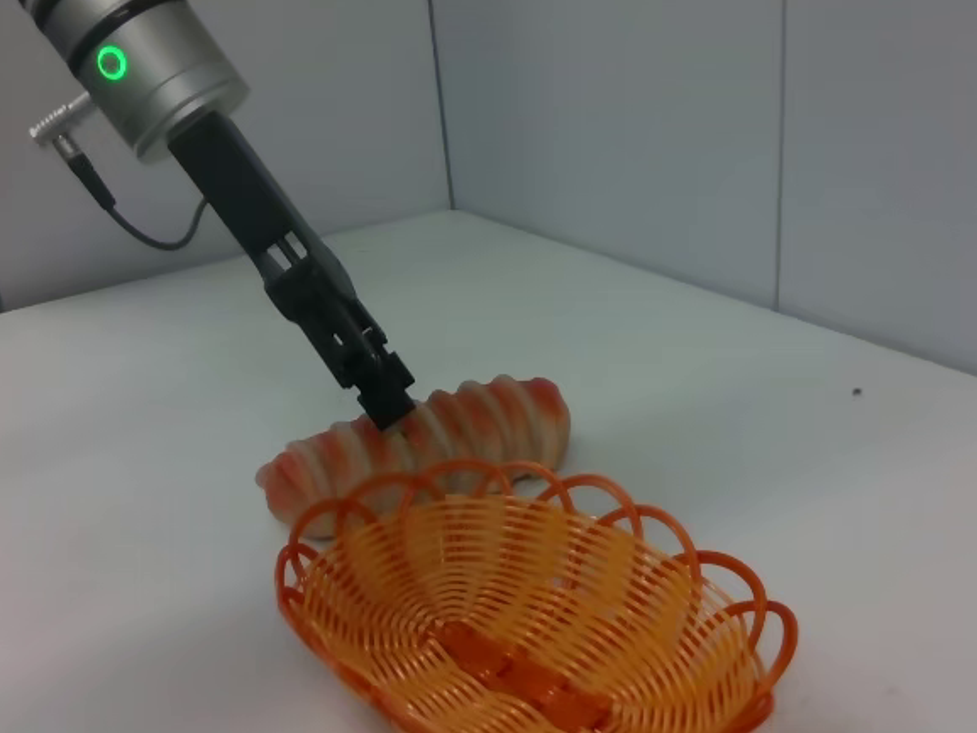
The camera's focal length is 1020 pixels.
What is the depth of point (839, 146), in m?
0.570
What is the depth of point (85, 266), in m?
0.833
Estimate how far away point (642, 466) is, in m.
0.476
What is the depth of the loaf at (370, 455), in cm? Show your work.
Actual span ≈ 14.4 cm
Edge pixels: (256, 480), (569, 412)
Span in pixels = sqrt((569 - 256)^2 + (480 - 412)^2) = 320 px
Distance = focal length * actual span / span in pixels = 1020 * 14.4 / 320 = 45.9 cm
